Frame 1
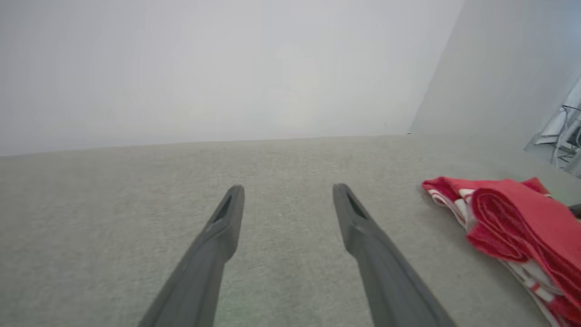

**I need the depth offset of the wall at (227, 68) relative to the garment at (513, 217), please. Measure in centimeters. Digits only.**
27.7

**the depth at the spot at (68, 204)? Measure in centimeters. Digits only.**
19.7

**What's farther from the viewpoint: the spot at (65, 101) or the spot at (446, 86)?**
spot at (446, 86)

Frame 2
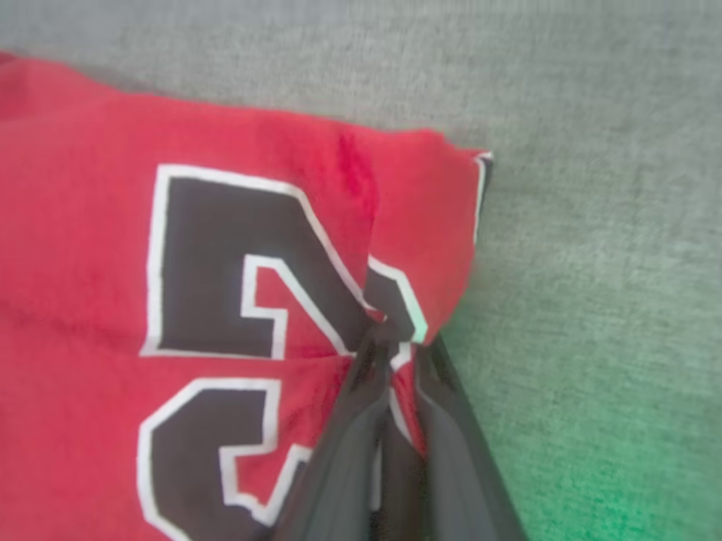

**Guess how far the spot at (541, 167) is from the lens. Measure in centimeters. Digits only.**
9.0

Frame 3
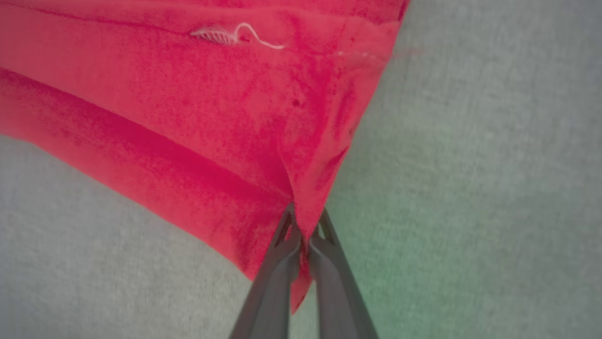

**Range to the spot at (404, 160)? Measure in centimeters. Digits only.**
11.0

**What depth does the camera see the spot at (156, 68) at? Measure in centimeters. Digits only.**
10.7

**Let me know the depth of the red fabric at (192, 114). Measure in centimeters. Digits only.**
10.7

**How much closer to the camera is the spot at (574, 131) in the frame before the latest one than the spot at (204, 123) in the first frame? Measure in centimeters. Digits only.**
39.5

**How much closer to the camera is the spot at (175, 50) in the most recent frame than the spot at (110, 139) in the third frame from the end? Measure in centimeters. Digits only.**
32.5

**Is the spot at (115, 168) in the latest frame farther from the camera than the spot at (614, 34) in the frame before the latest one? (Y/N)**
Y

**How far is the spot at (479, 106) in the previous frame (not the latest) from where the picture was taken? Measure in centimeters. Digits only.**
9.6

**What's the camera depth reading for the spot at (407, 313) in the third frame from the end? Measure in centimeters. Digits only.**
5.2

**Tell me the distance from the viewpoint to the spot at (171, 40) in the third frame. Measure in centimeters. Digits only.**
10.6

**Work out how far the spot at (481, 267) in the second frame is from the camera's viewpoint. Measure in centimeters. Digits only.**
9.2

